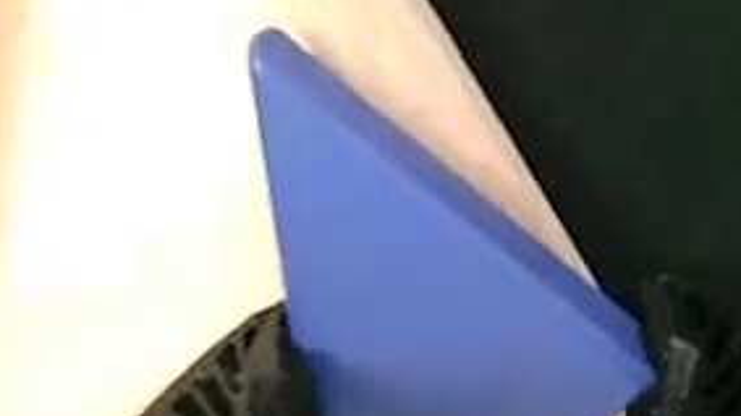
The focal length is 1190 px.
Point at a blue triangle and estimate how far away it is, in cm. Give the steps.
Pixel: (415, 333)
Endpoints: (293, 330), (587, 281)
Size in pixels = √((587 − 293)² + (330 − 281)²) = 298 px
Real size ≈ 3.0 cm
Depth = focal length × real size / size in pixels = 1190 × 3.0 / 298 = 12.0 cm
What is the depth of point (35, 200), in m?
0.124
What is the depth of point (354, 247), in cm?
11.3
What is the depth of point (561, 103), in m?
0.120
